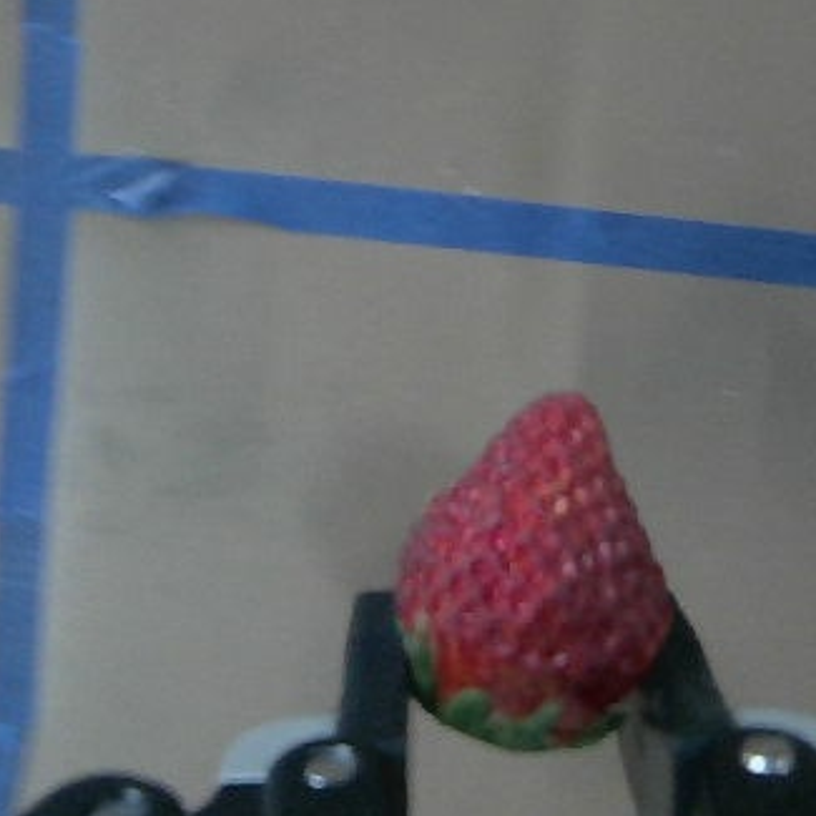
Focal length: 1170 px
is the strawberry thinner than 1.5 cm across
No
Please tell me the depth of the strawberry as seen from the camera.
13.1 cm
